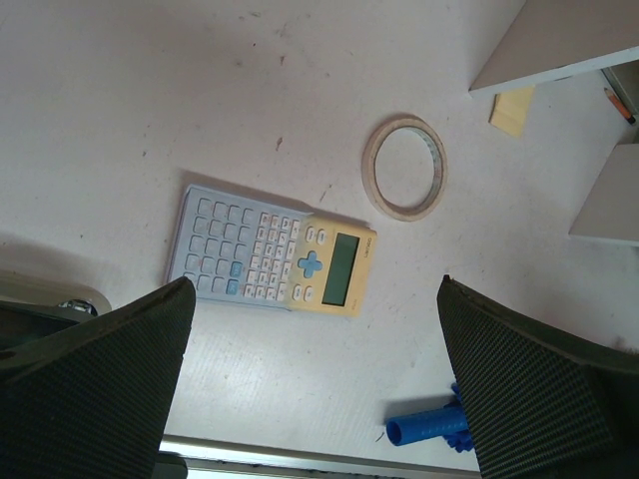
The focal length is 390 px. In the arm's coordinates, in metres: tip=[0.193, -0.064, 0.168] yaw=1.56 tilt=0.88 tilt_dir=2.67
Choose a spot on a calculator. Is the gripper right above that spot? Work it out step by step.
Calculator: at (250, 251)
Spot straight below the gripper: (218, 243)
Gap right in the image ~ 0.023 m
Gap up in the image ~ -0.008 m
Image right, in the arm's axes = (cos(yaw), sin(yaw)) = (cos(1.56), sin(1.56)) = (0.011, 1.000)
Image up, in the arm's axes = (-sin(yaw), cos(yaw)) = (-1.000, 0.011)
Move = gap right * image right + gap up * image up = 0.023 * (0.011, 1.000) + (-0.008) * (-1.000, 0.011) = (0.008, 0.023) m
Target = tip + move = (0.193, -0.064) + (0.008, 0.023) = (0.201, -0.041) m
Length of the move = sqrt(0.008**2 + 0.023**2) = 0.024 m
Lined up (within 0.02 m)? 0.024 >= 0.02, so no
